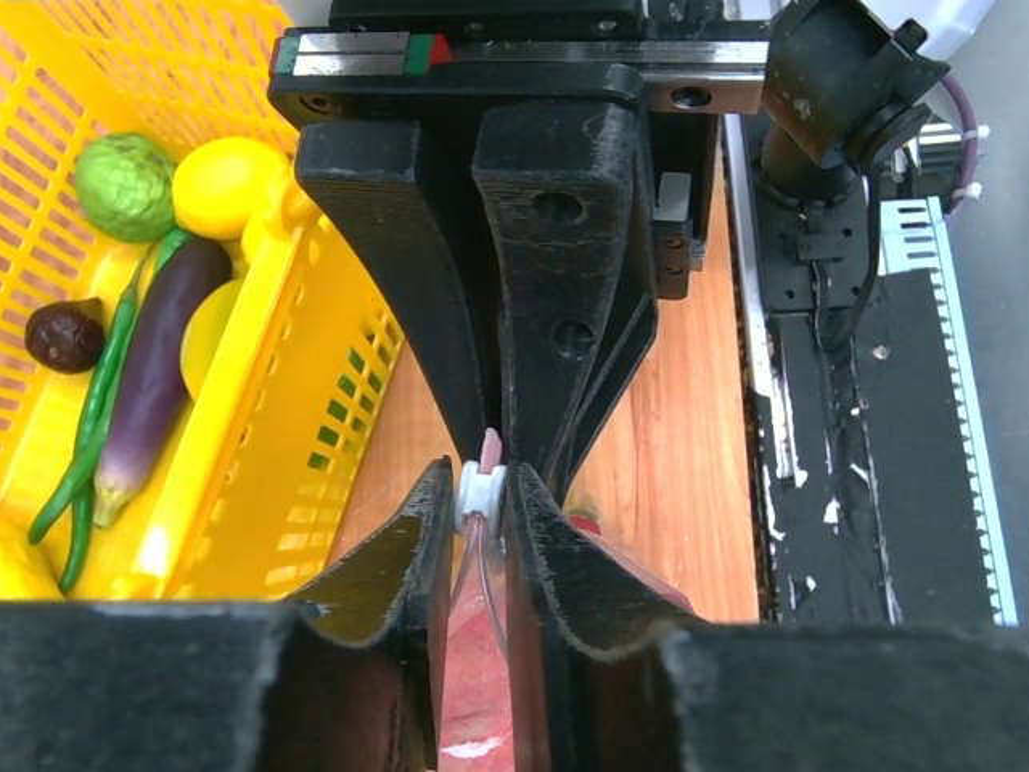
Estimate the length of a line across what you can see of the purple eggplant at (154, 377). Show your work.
True size ≈ 20.4 cm
Edges: (103, 526), (203, 240)
Apparent size = √((203 - 103)² + (526 - 240)²) = 303 px
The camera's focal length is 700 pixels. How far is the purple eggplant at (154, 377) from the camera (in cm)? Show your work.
Distance from the camera = focal length × true size / apparent size = 700 × 20.4 / 303 = 47.1 cm
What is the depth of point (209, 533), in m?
0.266
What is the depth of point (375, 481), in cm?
46.3
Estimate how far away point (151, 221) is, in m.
0.483
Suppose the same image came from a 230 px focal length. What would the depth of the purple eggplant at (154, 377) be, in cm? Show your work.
Distance from the camera = focal length × true size / apparent size = 230 × 20.4 / 303 = 15.5 cm
